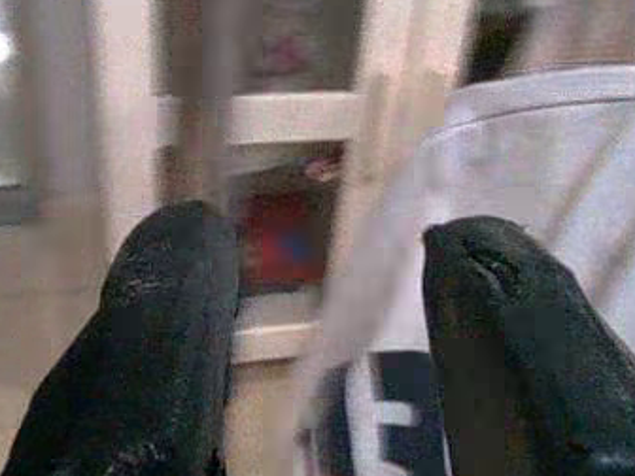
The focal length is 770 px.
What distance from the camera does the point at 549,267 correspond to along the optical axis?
82mm

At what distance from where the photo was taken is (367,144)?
89.7 cm

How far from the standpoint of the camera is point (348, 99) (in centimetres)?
86.2

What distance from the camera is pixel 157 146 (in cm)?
83.6

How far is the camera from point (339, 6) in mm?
851

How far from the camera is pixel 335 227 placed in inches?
38.20

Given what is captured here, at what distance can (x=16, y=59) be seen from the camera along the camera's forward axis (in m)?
1.088

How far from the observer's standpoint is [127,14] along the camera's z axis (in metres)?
0.747

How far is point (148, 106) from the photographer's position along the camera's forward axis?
81.1cm
